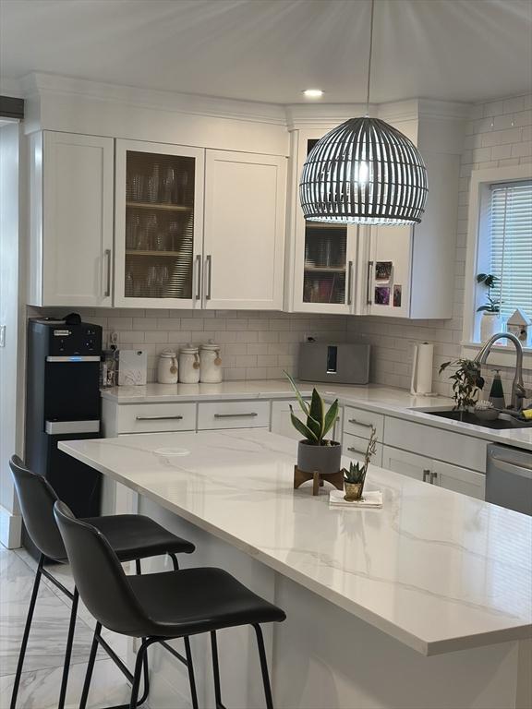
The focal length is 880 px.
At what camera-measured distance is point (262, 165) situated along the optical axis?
17.3ft

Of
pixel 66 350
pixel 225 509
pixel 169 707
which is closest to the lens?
pixel 225 509

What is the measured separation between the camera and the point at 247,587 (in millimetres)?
2605

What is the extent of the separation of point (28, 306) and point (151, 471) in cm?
238

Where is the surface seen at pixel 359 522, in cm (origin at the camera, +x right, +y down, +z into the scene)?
(26, 46, 241)

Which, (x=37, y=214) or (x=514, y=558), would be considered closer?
(x=514, y=558)

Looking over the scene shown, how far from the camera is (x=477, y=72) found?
13.9 ft

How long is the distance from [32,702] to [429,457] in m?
2.15

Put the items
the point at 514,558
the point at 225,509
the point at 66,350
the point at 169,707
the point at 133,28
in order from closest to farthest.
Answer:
1. the point at 514,558
2. the point at 225,509
3. the point at 169,707
4. the point at 133,28
5. the point at 66,350

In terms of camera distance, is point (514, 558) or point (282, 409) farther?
point (282, 409)

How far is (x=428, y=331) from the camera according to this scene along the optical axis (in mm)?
5332

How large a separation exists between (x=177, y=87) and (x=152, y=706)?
3170mm

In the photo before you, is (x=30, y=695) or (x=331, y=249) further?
(x=331, y=249)

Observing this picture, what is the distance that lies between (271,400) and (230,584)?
2675mm

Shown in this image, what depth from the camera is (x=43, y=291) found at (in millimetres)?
4738

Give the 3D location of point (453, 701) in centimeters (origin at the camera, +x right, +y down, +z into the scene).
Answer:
(42, 77, 196)

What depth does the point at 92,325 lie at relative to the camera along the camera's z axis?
4.78m

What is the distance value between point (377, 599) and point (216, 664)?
36.2 inches

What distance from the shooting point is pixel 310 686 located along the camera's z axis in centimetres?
239

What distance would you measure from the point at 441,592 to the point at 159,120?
3710 millimetres

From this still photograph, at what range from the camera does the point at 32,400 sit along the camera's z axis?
16.1ft

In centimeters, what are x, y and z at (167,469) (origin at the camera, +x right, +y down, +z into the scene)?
(-33, 39, 298)

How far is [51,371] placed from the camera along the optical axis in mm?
4703
